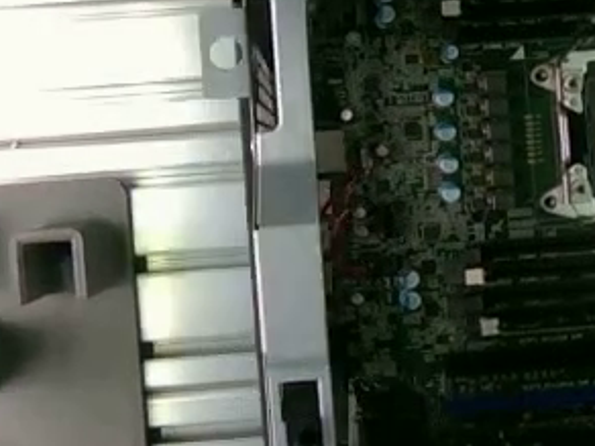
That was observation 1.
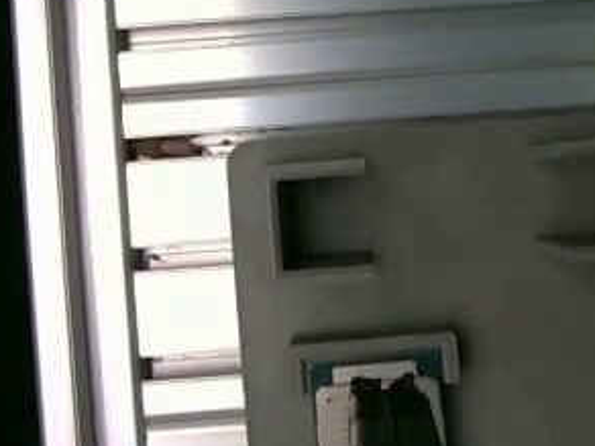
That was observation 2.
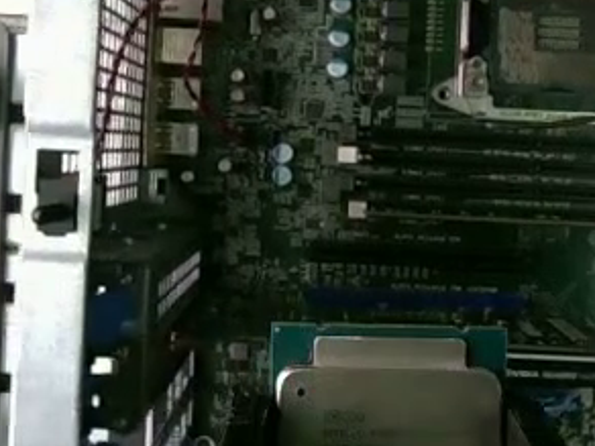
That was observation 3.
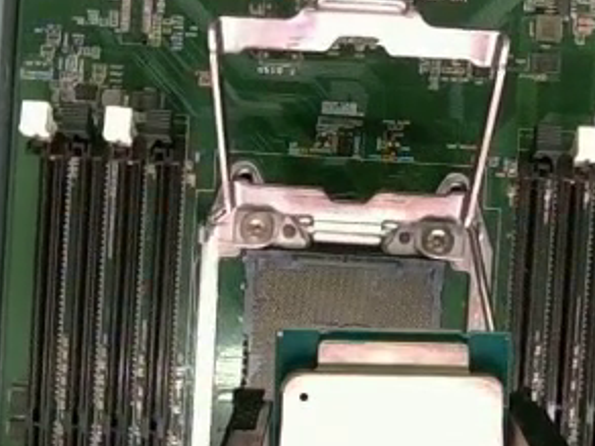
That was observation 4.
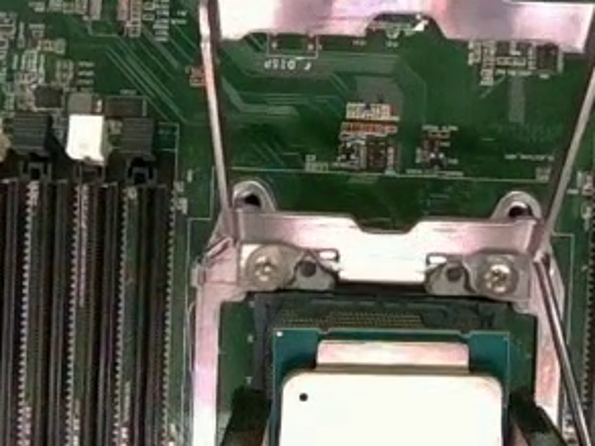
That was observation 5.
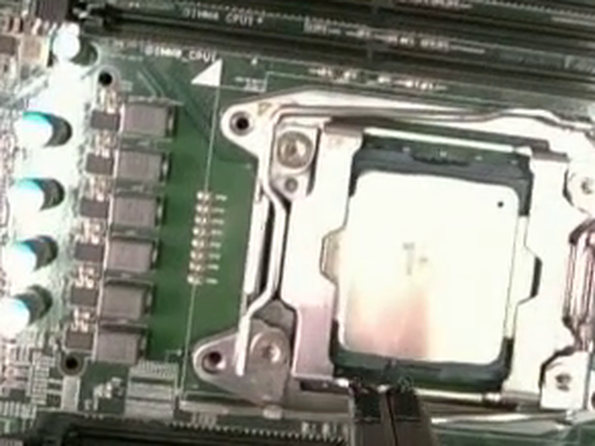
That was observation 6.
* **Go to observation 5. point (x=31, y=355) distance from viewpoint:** 0.175 meters
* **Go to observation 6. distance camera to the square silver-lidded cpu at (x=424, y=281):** 0.189 meters
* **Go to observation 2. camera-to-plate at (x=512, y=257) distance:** 0.287 meters
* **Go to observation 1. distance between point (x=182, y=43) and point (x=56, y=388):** 0.167 meters
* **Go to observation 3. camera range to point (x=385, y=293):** 0.341 meters
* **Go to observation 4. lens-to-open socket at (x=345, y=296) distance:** 0.214 meters
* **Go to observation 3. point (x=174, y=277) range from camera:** 0.276 meters
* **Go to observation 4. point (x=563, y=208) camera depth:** 0.206 meters
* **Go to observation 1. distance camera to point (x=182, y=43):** 0.370 meters
